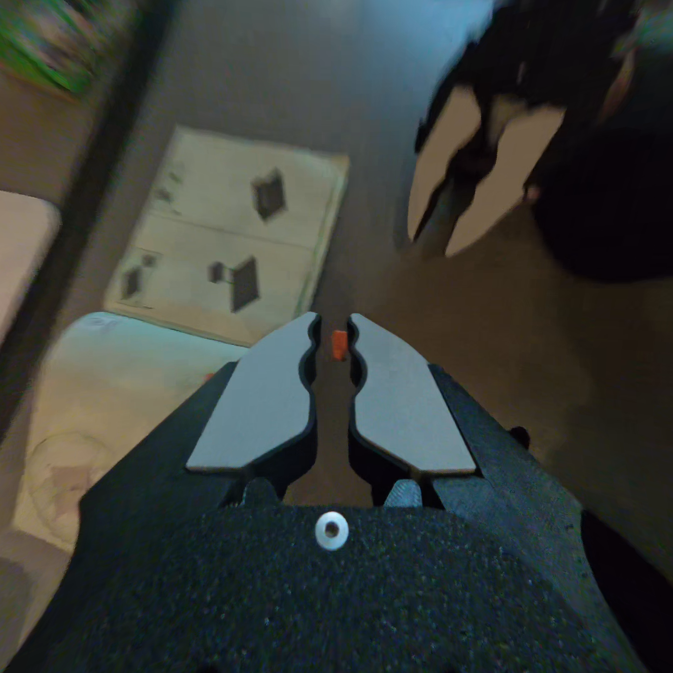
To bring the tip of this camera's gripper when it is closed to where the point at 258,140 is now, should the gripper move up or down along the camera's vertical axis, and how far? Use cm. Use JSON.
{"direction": "up", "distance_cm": 18.8}

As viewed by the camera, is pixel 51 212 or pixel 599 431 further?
pixel 51 212

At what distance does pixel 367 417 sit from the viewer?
0.248 feet

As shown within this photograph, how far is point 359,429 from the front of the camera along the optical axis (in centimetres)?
7.2

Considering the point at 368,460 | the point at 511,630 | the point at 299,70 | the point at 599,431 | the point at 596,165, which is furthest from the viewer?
the point at 299,70

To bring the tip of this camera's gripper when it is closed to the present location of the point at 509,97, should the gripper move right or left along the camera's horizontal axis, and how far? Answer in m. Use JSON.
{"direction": "right", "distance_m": 0.110}

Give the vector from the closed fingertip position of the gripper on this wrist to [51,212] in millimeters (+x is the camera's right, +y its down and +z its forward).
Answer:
(-276, -111, 131)

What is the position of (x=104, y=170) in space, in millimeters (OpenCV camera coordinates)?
(-234, -167, 285)

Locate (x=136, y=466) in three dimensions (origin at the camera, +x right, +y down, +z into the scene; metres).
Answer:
(-0.044, 0.029, 0.063)

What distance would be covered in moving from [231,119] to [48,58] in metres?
0.18

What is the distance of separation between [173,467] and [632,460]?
0.31 meters

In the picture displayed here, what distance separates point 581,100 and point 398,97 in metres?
0.19

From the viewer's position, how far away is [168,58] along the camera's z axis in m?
0.31

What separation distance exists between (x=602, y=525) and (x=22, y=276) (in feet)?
1.69

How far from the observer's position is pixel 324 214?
263mm

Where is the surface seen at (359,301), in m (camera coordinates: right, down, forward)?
(0.020, -0.031, 0.249)

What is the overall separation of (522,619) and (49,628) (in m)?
0.07

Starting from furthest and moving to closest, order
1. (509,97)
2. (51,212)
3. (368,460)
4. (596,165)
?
(51,212)
(596,165)
(509,97)
(368,460)

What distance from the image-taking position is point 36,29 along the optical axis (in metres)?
0.26

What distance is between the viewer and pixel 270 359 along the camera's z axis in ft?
0.31

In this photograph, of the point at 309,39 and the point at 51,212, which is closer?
the point at 51,212

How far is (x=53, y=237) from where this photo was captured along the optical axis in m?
0.27

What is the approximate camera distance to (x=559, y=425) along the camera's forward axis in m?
0.22

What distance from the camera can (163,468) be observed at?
62mm

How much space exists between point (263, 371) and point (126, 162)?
33.0 cm

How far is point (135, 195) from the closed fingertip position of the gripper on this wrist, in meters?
0.27

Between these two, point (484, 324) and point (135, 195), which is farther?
point (135, 195)
